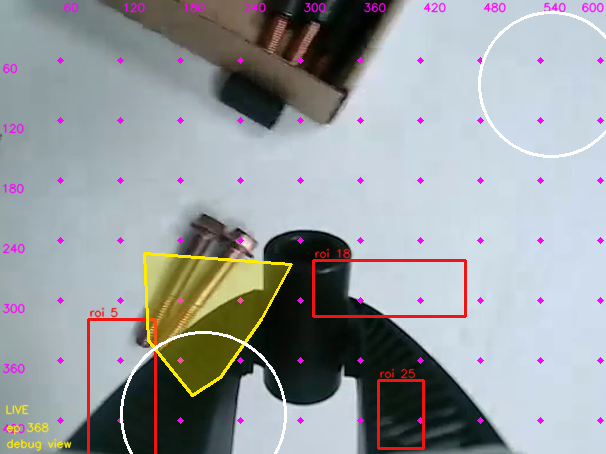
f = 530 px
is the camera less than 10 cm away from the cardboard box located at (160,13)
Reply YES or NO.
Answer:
NO.
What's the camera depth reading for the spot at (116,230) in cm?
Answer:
27.0 cm.
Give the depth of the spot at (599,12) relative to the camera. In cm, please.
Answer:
31.7 cm.
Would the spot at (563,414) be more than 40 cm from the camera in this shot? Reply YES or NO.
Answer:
NO.
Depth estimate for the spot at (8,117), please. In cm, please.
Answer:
26.7 cm.
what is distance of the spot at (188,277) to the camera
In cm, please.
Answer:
27.1 cm.
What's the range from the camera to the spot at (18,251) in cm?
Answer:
26.4 cm.
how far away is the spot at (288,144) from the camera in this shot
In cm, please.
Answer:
28.5 cm.
